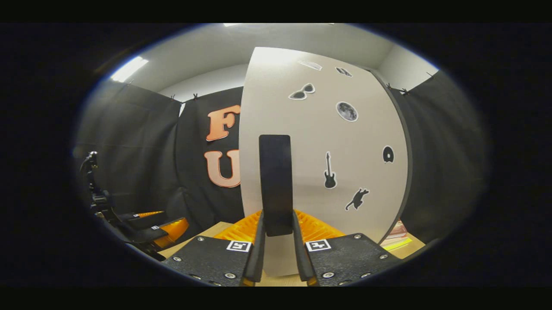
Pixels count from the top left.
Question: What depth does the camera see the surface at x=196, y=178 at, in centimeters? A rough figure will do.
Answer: 92 centimeters

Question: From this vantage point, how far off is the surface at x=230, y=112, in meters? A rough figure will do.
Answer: 0.89 meters

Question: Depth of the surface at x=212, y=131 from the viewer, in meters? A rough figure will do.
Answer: 0.90 meters

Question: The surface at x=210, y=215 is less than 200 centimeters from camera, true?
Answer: Yep

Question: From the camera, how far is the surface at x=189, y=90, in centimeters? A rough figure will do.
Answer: 140 centimeters

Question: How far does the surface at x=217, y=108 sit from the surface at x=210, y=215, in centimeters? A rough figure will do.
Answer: 96 centimeters

